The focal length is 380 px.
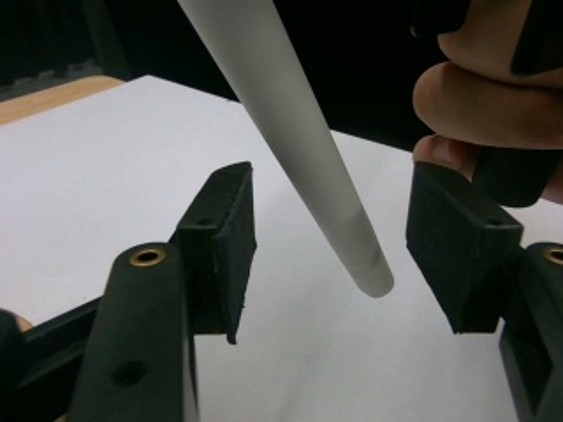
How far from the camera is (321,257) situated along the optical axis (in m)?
0.248

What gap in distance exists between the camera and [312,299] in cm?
22.1

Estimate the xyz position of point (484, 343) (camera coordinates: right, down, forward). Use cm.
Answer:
(11.0, 7.2, 19.9)

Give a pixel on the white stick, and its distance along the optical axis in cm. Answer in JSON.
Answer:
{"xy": [303, 150], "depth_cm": 9.8}

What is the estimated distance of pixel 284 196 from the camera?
0.300 m

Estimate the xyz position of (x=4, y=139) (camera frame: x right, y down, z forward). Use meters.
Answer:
(-0.242, -0.062, 0.349)

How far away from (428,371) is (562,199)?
105 millimetres

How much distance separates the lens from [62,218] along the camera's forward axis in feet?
0.883

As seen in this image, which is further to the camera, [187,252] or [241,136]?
[241,136]

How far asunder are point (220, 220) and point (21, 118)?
1.445 ft

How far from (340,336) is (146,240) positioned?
5.50 inches

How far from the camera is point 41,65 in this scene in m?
2.123

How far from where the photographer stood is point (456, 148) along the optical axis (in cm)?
13.3

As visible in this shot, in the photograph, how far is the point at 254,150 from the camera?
0.354m

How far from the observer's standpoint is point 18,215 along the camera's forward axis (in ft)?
0.887

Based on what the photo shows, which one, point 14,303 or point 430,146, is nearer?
point 430,146

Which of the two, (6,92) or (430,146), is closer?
(430,146)

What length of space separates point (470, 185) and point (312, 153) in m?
0.041
